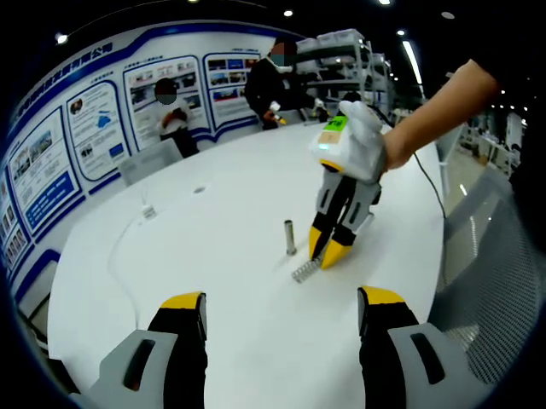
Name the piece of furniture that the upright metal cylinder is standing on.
a white table
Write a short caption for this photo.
Handheld gripper reaching for a spring
Which object lies further away from the lens, the surface at (233,70) or the pin at pixel (290,236)?
the surface at (233,70)
From this vantage point, how far off is the surface at (155,90)?
roughly 123.6 cm
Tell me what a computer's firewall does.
filters network traffic
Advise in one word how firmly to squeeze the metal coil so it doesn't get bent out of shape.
gently
What distance is the surface at (247,137) from the camera at?
roughly 117.3 cm
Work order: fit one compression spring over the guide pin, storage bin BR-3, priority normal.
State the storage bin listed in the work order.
BR-3
What's the distance from my viewpoint to the spring at pixel (302,271)?
roughly 23.3 cm
